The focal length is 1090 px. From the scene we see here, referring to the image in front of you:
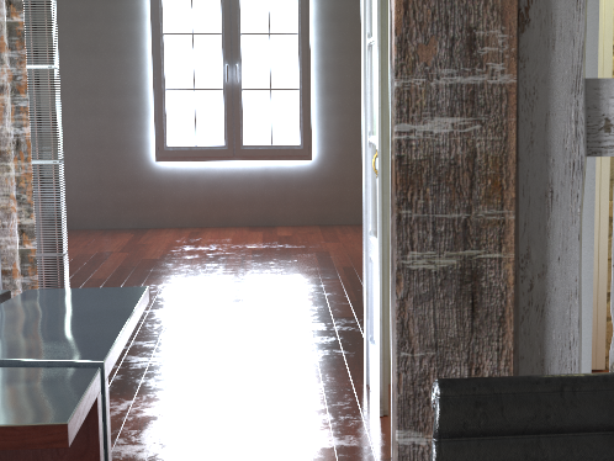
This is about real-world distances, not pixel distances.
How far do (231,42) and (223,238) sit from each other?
2.05 metres

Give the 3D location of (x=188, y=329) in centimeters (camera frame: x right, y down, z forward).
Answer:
(-69, 58, 647)

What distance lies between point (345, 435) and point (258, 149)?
23.1 feet

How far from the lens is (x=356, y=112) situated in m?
11.3

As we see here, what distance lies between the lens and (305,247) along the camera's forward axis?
387 inches

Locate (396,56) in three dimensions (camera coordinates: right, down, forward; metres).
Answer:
(0.13, -0.25, 1.56)

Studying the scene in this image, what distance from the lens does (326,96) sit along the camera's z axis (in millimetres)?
11290

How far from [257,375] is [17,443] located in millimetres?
2978

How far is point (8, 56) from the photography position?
15.4ft

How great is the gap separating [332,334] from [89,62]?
5.88m

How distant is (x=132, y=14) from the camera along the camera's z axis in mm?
11115

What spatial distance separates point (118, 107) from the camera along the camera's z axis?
442 inches

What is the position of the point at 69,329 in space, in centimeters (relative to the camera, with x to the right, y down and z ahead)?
(-72, 30, 340)

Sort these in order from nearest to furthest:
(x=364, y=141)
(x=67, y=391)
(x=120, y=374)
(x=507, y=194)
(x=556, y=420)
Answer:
(x=556, y=420), (x=507, y=194), (x=67, y=391), (x=364, y=141), (x=120, y=374)

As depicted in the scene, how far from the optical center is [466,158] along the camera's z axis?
1.58 m

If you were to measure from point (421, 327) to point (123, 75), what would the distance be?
9.93 m

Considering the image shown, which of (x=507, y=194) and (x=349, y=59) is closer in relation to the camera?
(x=507, y=194)

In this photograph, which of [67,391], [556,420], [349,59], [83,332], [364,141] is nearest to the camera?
[556,420]

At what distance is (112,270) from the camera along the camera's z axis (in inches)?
342

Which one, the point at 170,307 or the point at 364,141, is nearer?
the point at 364,141

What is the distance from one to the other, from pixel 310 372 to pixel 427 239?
3.88m

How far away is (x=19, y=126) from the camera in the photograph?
15.5ft

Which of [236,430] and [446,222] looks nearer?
[446,222]
